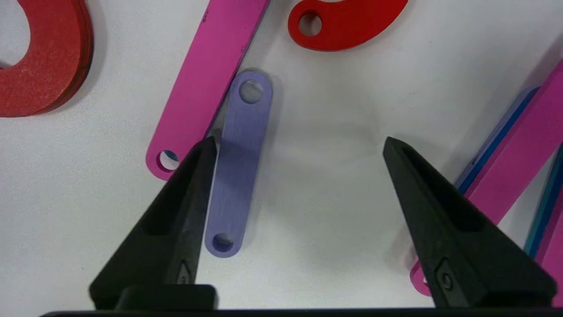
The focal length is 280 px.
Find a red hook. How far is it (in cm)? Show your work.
Pixel: (354, 19)
Endpoints: (288, 25), (388, 25)
Size in pixels = 388 - 288 = 100 px
Actual size ~ 4.0 cm
Depth = focal length * actual size / size in pixels = 280 * 4.0 / 100 = 11.2 cm
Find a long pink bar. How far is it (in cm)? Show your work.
Pixel: (233, 16)
Endpoints: (179, 73), (225, 94)
Size in pixels = sqrt((225 - 179)**2 + (94 - 73)**2) = 51 px
Actual size ~ 2.0 cm
Depth = focal length * actual size / size in pixels = 280 * 2.0 / 51 = 11.0 cm
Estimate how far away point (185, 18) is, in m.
0.119
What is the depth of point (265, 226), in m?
0.141
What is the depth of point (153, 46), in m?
0.121
